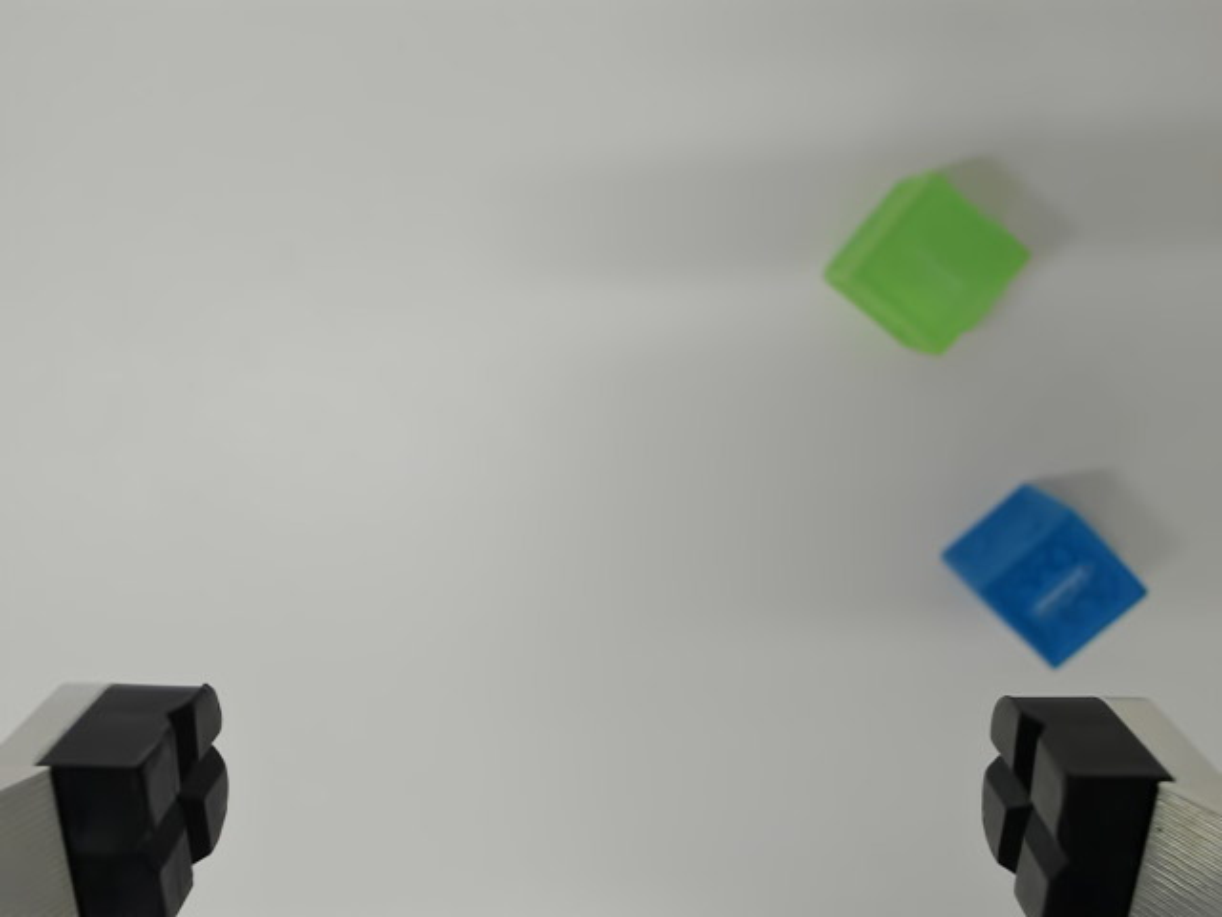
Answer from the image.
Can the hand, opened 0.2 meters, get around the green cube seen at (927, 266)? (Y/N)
Y
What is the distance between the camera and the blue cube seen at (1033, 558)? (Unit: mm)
428 millimeters
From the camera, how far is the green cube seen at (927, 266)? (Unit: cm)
40.4 centimeters
